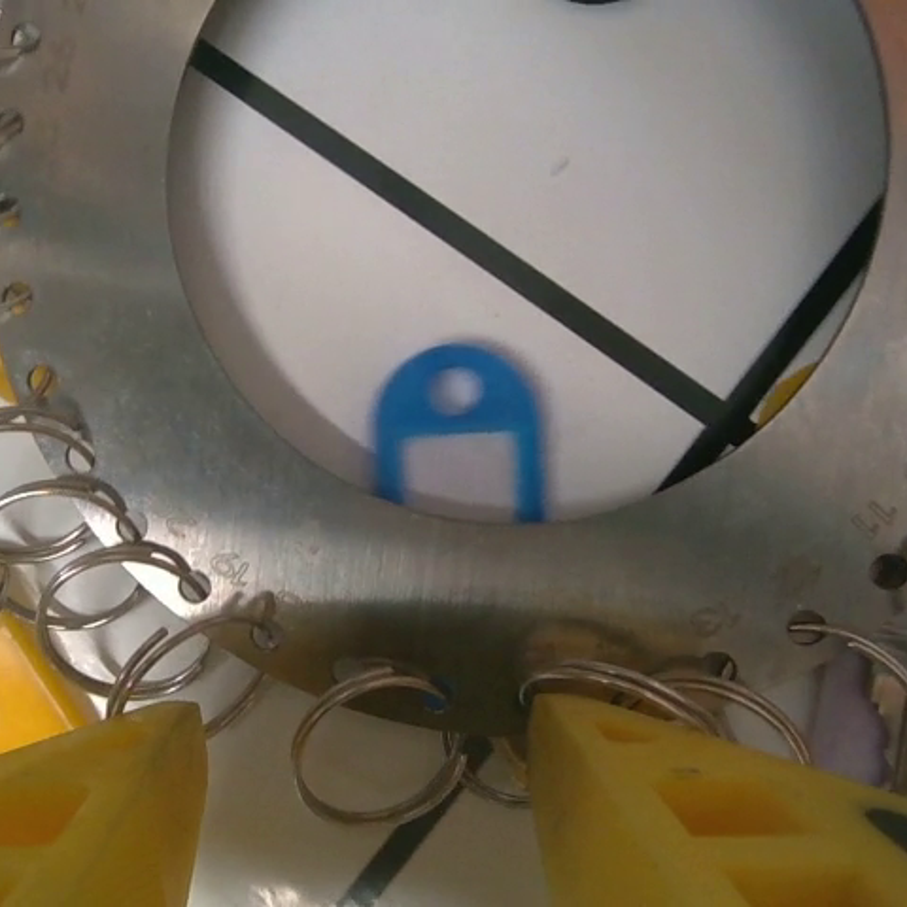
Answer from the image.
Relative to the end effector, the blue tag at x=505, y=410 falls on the right.
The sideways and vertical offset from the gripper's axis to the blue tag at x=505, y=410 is 0.018 m right and 0.034 m up.
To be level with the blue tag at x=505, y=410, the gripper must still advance 0.024 m.
